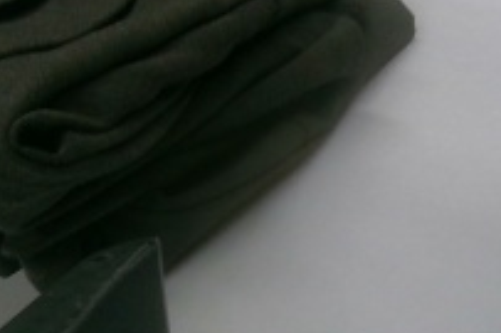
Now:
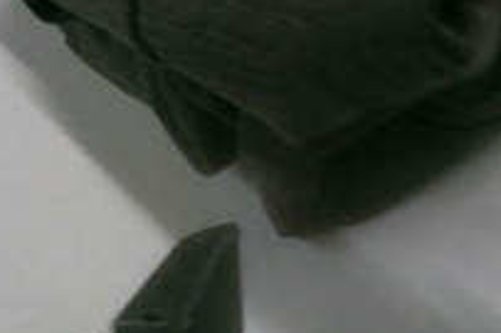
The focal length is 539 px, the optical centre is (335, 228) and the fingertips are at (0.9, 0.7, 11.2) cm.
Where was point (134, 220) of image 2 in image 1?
out of view
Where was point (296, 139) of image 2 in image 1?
[9, 229]
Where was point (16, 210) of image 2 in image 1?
out of view
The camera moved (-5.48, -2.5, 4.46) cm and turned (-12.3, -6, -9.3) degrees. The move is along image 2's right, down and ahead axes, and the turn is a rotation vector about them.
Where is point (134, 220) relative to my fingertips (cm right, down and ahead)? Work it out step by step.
In image 1: out of view, so can't triangulate
Estimated depth ≈ 15.3 cm
Right of the camera = (x - centre x) × depth / focal length = (134 - 335) × 15.3 / 539 = -5.7 cm
Down from the camera = (y - centre y) × depth / focal length = (220 - 228) × 15.3 / 539 = -0.2 cm
Offset = (right, down, depth) - fingertips = (-5.7, -0.2, 15.3) - (0.9, 0.7, 11.2) = (-6.6, -0.9, 4.1) cm
If I closed now, would that point be between the fingertips? no
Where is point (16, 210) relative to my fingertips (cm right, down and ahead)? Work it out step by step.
In image 1: out of view, so can't triangulate
Estimated depth ≈ 15.9 cm
Right of the camera = (x - centre x) × depth / focal length = (16 - 335) × 15.9 / 539 = -9.4 cm
Down from the camera = (y - centre y) × depth / focal length = (210 - 228) × 15.9 / 539 = -0.5 cm
Offset = (right, down, depth) - fingertips = (-9.4, -0.5, 15.9) - (0.9, 0.7, 11.2) = (-10.3, -1.2, 4.7) cm
If I closed now, would that point be between the fingertips? no
